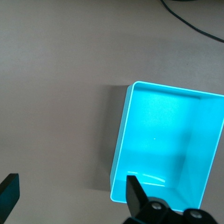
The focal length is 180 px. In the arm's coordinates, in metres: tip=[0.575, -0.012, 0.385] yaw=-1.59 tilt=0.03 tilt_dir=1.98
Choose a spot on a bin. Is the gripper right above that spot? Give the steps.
Bin: at (212, 139)
Where the gripper would land: (84, 115)
Error right in the picture ≈ 0.327 m
Error up in the picture ≈ -0.052 m
Picture right, in the arm's axes = (cos(yaw), sin(yaw)) = (cos(-1.59), sin(-1.59)) = (-0.019, -1.000)
Picture up, in the arm's axes = (-sin(yaw), cos(yaw)) = (1.000, -0.019)
Move = error right × picture right + error up × picture up = 0.327 × (-0.019, -1.000) + (-0.052) × (1.000, -0.019) = (-0.058, -0.326) m
New position = tip + move = (0.575, -0.012) + (-0.058, -0.326) = (0.517, -0.338) m
Distance to move = √((-0.058)² + (-0.326)²) = 0.331 m
Lined up (within 0.02 m)? 0.331 ≥ 0.02, so no
